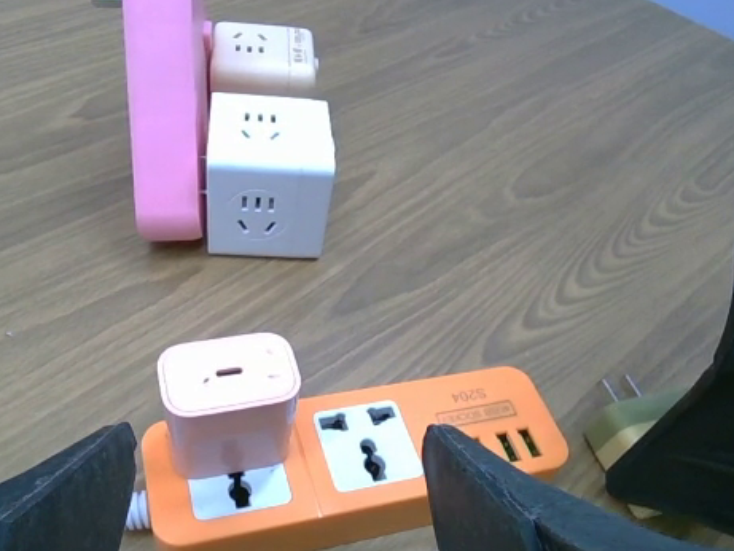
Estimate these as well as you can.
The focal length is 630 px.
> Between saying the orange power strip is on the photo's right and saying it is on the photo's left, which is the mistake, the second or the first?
the second
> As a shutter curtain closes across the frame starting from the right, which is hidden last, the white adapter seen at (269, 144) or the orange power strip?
the white adapter
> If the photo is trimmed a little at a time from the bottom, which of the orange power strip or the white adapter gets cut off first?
the orange power strip
